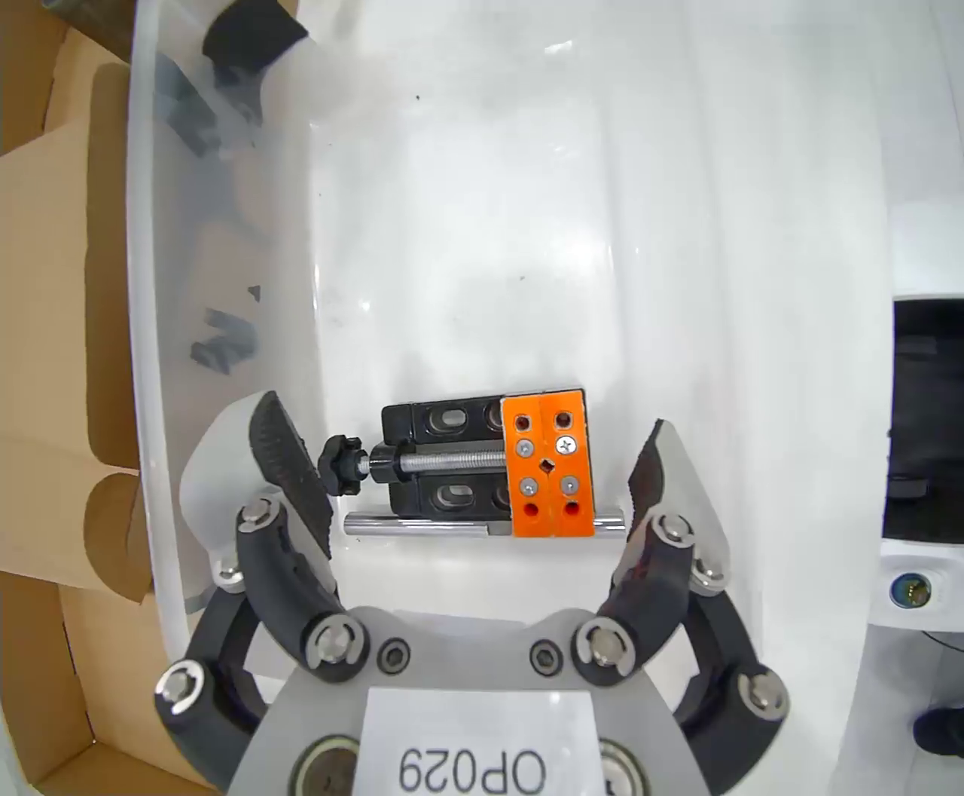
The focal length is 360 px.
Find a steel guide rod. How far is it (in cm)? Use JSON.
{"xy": [422, 523], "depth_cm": 19.3}
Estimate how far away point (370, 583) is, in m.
0.212
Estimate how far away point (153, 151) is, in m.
0.139
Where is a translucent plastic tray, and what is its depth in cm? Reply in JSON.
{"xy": [144, 301], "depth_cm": 13.6}
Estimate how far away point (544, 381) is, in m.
0.185
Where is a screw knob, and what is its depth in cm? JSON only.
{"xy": [339, 463], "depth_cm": 18.4}
